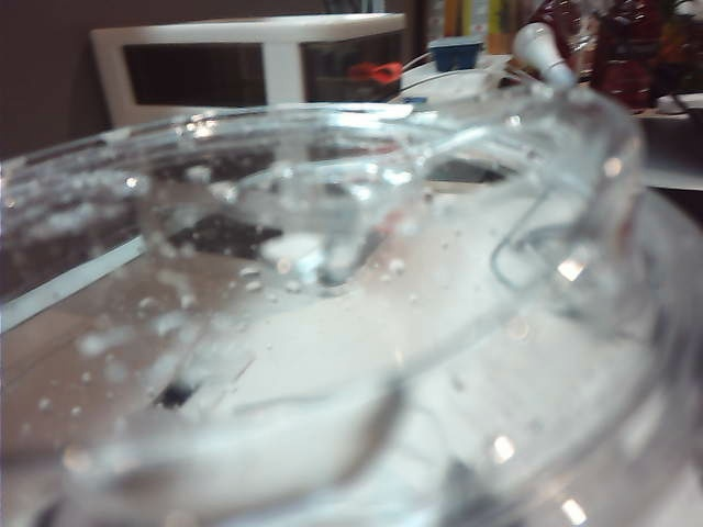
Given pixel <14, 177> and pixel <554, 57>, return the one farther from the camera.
pixel <554, 57>

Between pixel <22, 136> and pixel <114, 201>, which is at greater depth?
pixel <114, 201>

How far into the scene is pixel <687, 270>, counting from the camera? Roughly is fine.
approximately 32 cm

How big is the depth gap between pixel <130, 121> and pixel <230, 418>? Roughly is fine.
approximately 9 cm

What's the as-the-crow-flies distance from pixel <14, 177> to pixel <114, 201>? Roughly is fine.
approximately 6 cm

